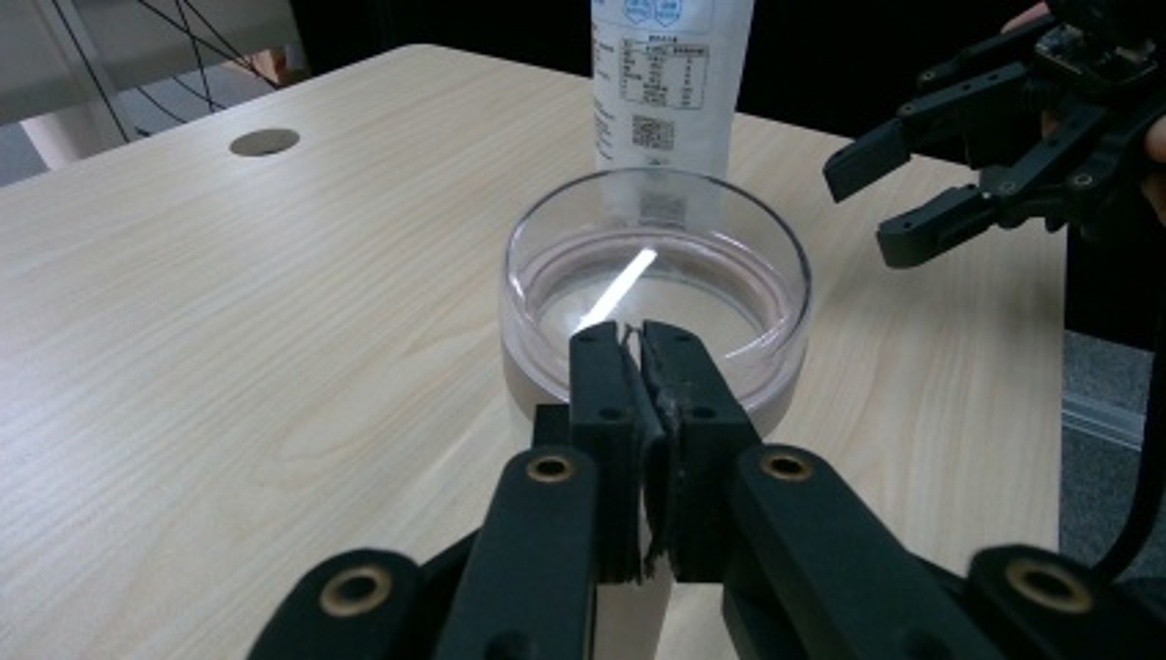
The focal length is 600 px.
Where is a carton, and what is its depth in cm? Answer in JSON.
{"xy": [672, 97], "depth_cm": 26.9}
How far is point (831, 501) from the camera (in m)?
0.07
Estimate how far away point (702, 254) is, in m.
0.18
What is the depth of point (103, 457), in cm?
22.9
